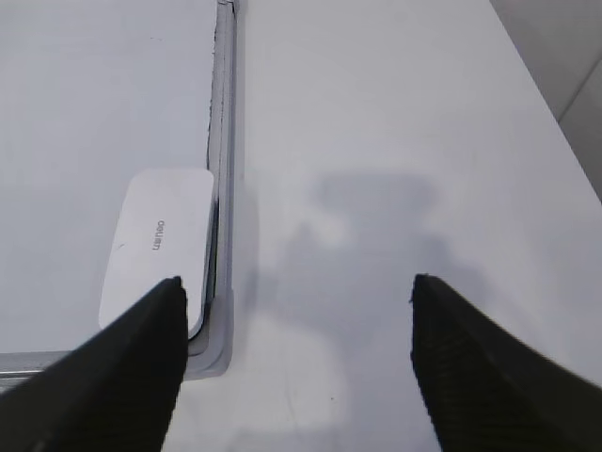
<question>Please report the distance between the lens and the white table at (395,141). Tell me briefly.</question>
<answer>Close to 42.1 cm.</answer>
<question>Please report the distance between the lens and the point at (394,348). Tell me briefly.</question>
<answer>Close to 31.1 cm.</answer>
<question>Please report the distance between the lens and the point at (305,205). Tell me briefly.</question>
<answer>Close to 37.6 cm.</answer>
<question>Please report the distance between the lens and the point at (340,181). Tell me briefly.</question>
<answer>Close to 39.2 cm.</answer>
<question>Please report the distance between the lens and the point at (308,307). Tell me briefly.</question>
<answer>Close to 32.6 cm.</answer>
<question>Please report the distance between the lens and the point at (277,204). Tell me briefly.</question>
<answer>Close to 37.6 cm.</answer>
